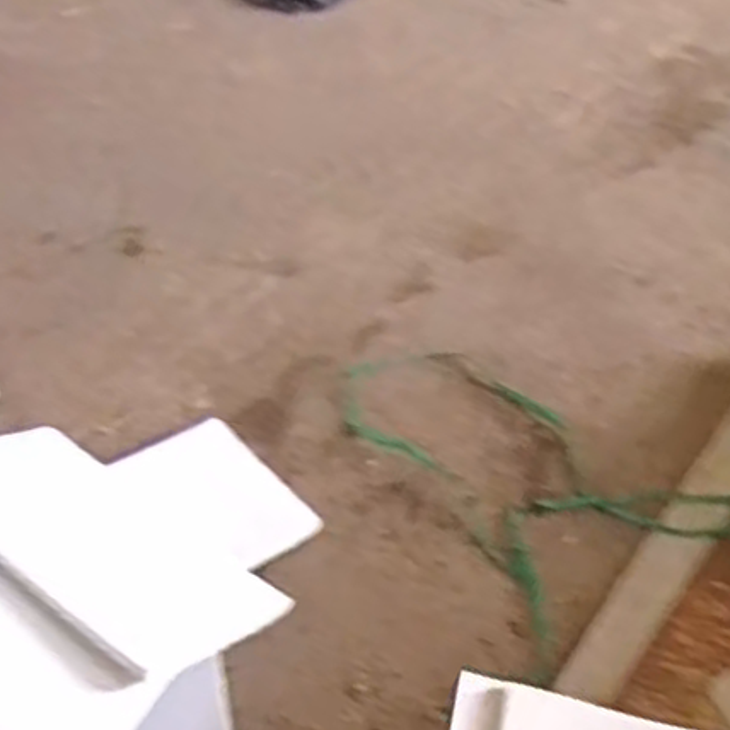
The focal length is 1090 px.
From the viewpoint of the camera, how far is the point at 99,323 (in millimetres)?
1118

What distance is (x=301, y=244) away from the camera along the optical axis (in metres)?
1.171

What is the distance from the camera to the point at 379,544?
93.6 cm

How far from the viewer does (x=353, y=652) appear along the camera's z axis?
0.869 metres

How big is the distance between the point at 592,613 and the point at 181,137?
0.743 metres

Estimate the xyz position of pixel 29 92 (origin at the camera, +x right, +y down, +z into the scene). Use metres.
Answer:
(-0.418, -0.340, 1.354)

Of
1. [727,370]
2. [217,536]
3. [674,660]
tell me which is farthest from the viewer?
[727,370]

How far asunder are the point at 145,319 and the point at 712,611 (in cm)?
61.5

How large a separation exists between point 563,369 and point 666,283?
0.173m

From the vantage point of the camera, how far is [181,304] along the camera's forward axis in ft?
3.713

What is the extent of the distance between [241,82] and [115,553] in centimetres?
69.3

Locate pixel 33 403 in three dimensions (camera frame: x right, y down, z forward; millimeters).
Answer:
(-328, 38, 1080)

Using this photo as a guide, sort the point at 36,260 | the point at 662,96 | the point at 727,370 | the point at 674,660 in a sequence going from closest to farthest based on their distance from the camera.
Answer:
1. the point at 674,660
2. the point at 727,370
3. the point at 36,260
4. the point at 662,96

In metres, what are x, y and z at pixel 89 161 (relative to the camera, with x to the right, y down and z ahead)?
(-0.322, -0.238, 1.269)

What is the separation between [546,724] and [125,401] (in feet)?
1.763

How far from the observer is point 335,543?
933mm

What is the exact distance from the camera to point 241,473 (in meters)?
0.972

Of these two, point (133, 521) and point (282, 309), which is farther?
point (282, 309)

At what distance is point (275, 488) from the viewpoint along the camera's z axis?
96.9cm

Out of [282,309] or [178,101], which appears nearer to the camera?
[282,309]

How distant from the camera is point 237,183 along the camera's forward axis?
1.235m

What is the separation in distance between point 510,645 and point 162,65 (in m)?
0.878

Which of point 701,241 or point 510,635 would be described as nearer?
point 510,635
